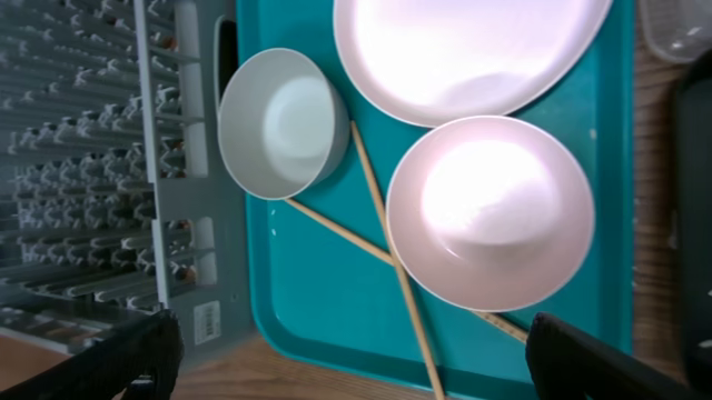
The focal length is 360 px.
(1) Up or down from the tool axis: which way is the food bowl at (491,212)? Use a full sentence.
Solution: In the tool frame, pointing straight at the food bowl at (491,212) requires the gripper to move down.
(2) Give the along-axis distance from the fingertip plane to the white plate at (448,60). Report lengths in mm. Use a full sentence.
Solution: The fingertips would draw even with the white plate at (448,60) after a forward move of 211 millimeters.
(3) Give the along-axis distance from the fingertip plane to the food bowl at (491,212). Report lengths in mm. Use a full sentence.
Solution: The fingertips would draw even with the food bowl at (491,212) after a forward move of 158 millimeters.
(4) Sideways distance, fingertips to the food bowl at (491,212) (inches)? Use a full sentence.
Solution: The arm's lateral step to align the jaws with the food bowl at (491,212) is 3.8 inches right.
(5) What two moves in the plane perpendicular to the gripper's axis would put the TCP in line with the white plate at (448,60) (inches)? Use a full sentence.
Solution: The sideways and vertical offset from the gripper's axis to the white plate at (448,60) is 2.7 inches right and 2.1 inches up.
